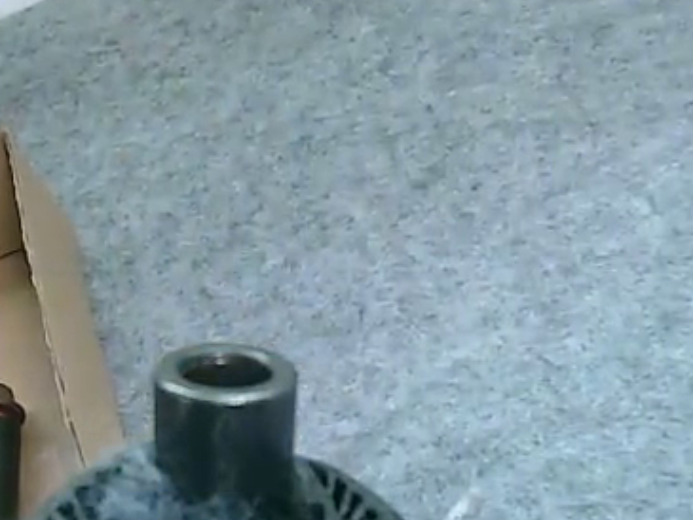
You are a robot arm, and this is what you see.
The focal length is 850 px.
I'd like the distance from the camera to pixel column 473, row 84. 0.314 metres
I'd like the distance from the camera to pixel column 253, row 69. 0.346 metres
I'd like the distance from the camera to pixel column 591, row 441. 0.223 metres
